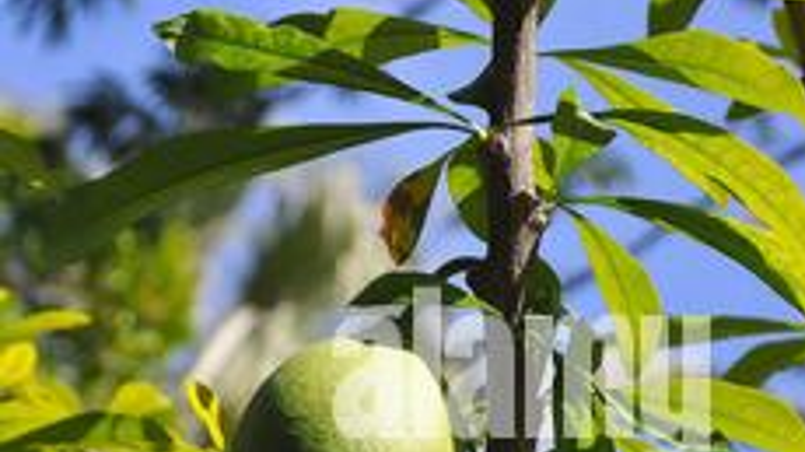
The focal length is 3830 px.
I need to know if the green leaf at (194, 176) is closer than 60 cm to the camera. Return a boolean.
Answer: false
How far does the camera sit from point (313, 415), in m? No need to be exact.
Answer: Close to 1.48 m.
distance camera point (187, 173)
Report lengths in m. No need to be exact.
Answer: Around 1.55 m.
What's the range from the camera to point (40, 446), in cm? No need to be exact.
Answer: Close to 185 cm.
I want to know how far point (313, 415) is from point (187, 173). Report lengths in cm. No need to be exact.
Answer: It comes to 13 cm.
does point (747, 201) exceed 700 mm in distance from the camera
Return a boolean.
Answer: true
